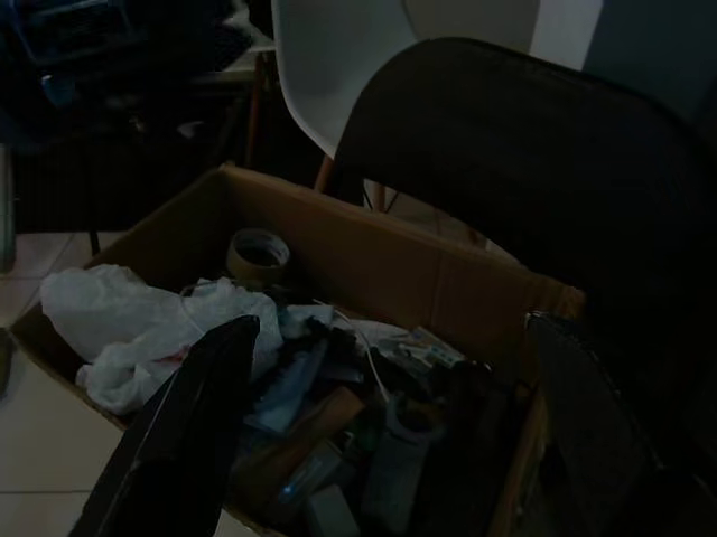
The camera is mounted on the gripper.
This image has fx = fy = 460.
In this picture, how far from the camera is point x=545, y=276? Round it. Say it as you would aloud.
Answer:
seventeen inches
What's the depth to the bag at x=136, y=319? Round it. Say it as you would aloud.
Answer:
sixteen inches
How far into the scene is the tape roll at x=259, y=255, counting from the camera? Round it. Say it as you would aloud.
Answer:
twenty-four inches
